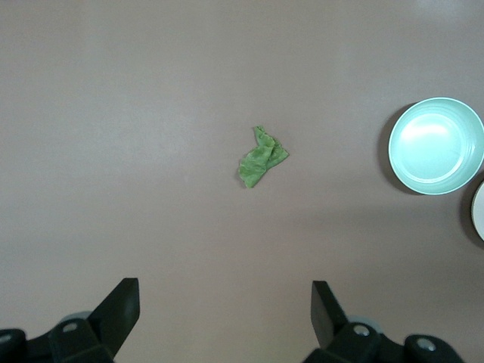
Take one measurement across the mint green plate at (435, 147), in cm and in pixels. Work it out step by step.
Real size ~ 19.7 cm
Edge pixels: (436, 97), (436, 193)
Size in pixels = 193 - 97 = 96 px
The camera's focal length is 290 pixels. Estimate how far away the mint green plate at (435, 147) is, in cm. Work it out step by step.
Distance = focal length * real size / size in pixels = 290 * 19.7 / 96 = 59.5 cm
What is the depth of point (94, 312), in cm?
11.7
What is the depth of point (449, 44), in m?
0.598
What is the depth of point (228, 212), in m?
0.641
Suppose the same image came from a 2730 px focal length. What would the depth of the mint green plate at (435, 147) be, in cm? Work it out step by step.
Distance = focal length * real size / size in pixels = 2730 * 19.7 / 96 = 560.2 cm
